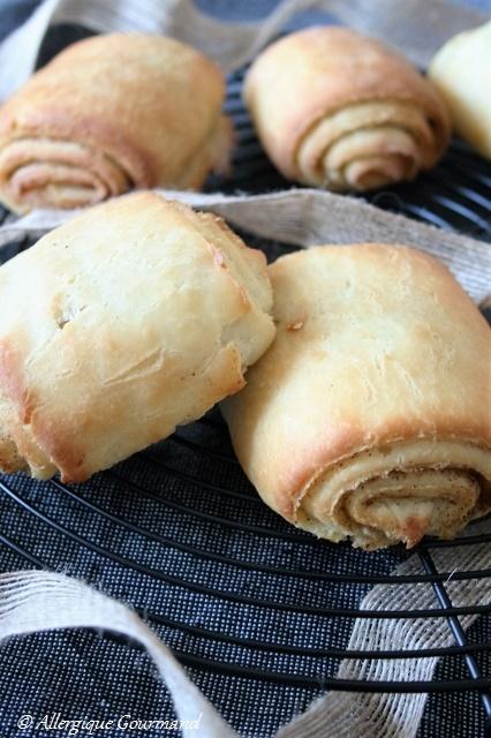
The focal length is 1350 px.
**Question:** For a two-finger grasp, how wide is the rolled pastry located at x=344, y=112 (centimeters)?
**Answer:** Close to 8.0 cm.

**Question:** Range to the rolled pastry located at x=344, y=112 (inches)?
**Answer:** Maybe 19.9 in.

